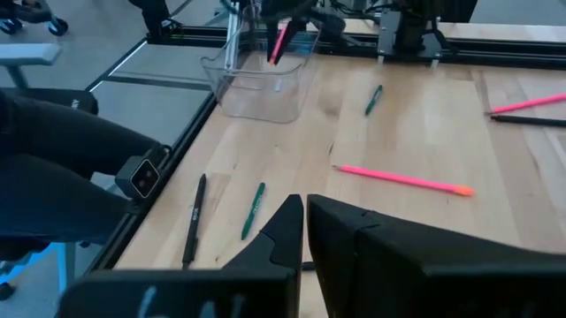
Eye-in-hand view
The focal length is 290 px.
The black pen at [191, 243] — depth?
around 36.4 cm

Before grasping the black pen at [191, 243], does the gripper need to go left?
yes

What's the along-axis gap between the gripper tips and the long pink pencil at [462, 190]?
around 25.2 cm

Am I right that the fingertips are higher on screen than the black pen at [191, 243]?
yes

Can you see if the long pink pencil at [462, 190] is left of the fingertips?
no

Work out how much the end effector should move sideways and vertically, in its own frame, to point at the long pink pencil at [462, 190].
23.5 cm right, 12.0 cm down

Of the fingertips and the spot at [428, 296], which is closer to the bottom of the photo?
the spot at [428, 296]

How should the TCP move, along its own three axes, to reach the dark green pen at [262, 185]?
3.9 cm left, 12.6 cm down, 28.3 cm forward

